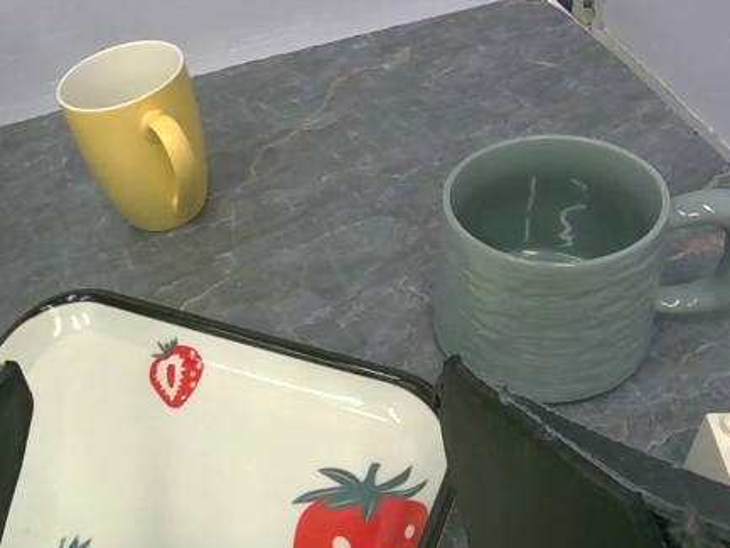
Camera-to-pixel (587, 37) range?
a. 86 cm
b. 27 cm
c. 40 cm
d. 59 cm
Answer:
d.
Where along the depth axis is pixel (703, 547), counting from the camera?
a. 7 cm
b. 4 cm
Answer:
a.
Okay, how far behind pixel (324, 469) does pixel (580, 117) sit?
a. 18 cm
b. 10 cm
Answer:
a.
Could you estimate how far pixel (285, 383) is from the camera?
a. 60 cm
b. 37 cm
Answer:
b.
